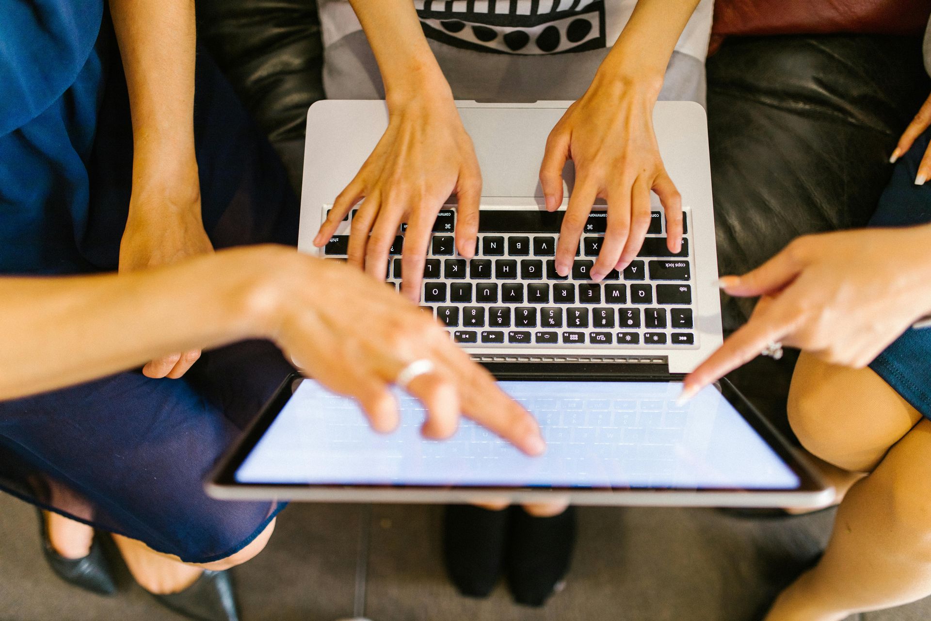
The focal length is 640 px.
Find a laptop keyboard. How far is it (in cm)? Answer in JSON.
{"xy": [539, 292], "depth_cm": 46.8}
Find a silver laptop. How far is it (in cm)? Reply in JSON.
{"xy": [534, 347], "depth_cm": 45.9}
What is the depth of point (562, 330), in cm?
46.0
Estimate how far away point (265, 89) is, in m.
0.636
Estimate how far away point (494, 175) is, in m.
0.498
